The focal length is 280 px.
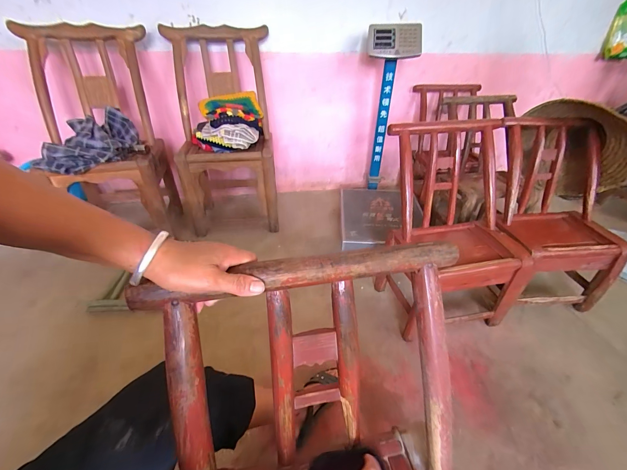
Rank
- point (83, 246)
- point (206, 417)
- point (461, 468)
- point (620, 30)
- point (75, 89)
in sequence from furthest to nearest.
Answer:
point (620, 30) → point (75, 89) → point (461, 468) → point (206, 417) → point (83, 246)

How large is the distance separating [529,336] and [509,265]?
32.7cm

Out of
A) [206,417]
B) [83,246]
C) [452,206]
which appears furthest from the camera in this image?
[452,206]

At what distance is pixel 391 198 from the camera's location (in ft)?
5.12

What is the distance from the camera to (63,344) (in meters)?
0.95

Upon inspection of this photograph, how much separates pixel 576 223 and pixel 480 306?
1.531 feet

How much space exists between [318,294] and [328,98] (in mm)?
1192

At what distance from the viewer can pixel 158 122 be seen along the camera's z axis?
63.61 inches

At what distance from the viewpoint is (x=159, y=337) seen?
3.113 ft

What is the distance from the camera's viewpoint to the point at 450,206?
1043mm

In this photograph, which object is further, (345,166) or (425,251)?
(345,166)

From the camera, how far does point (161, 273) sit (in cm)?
28.0

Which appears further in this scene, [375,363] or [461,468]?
[375,363]

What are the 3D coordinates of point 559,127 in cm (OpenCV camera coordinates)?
(90.5, -39.5, 102.9)

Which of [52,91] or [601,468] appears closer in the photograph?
[601,468]

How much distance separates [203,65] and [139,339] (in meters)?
1.27

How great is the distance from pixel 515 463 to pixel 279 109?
5.992 feet

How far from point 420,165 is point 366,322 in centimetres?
104.8

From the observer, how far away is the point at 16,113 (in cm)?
124.5

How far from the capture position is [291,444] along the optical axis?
0.43 m

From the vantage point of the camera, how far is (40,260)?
1.24m

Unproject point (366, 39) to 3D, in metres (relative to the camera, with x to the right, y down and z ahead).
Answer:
(0.279, -1.020, 1.459)

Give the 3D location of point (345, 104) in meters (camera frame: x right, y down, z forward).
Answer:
(0.195, -0.796, 1.709)
